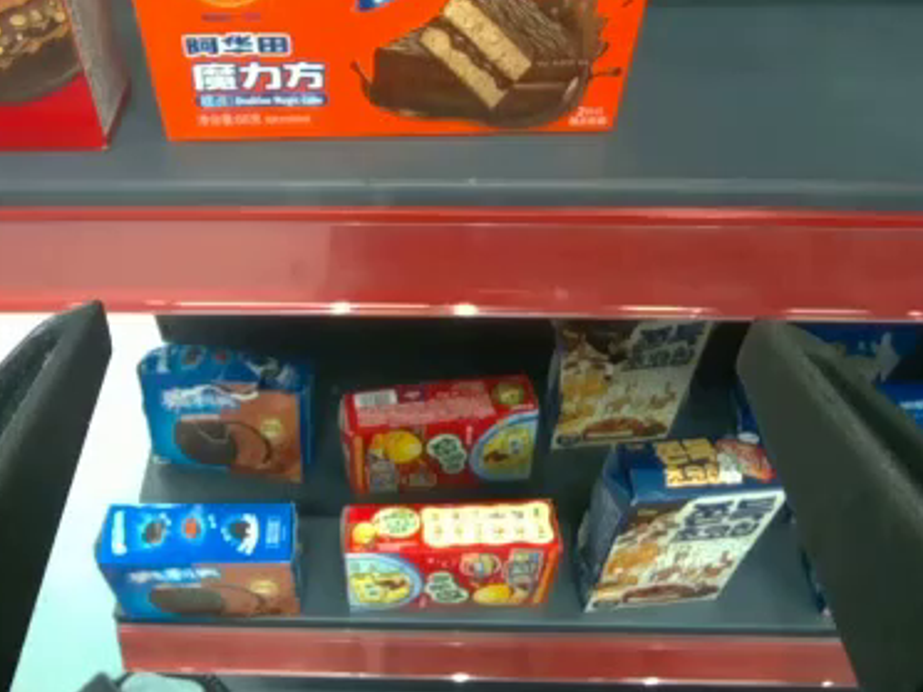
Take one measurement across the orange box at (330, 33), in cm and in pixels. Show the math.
True span: about 15.5 cm
Edge pixels: (145, 33), (636, 33)
Apparent span = 636 - 145 = 491 px
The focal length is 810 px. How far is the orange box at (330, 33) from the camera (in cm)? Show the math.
Depth = focal length * true span / apparent span = 810 * 15.5 / 491 = 25.6 cm
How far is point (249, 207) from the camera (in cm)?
26.6
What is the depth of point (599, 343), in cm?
47.1
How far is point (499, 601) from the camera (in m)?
0.576
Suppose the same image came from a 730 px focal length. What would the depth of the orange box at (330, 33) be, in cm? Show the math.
Depth = focal length * true span / apparent span = 730 * 15.5 / 491 = 23.0 cm
